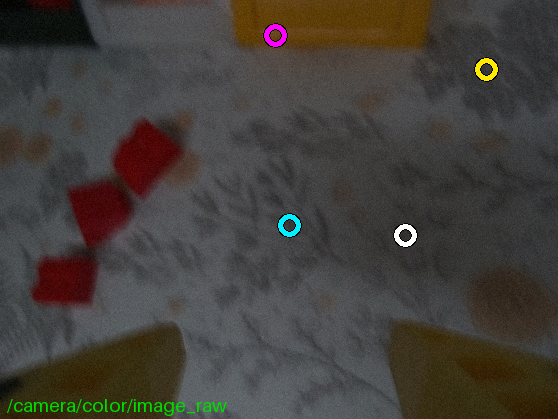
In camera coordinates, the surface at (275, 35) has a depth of 212 mm.
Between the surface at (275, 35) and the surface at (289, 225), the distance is 119 mm.
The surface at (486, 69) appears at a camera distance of 208 mm.
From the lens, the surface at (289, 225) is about 217 mm away.
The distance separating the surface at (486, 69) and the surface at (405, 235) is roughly 116 mm.
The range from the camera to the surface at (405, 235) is 197 mm.
